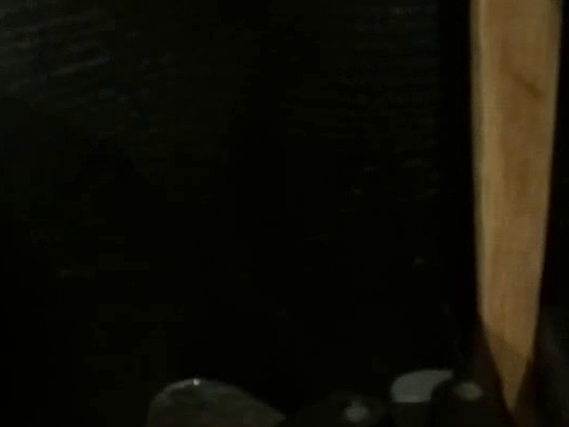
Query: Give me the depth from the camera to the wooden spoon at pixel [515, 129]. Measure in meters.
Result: 0.147
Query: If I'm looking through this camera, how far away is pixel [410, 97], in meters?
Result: 0.175
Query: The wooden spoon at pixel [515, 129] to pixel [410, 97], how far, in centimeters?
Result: 3.3
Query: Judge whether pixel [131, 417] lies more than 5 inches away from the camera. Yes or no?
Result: yes
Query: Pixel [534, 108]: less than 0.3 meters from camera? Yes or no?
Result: yes
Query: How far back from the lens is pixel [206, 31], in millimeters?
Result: 175
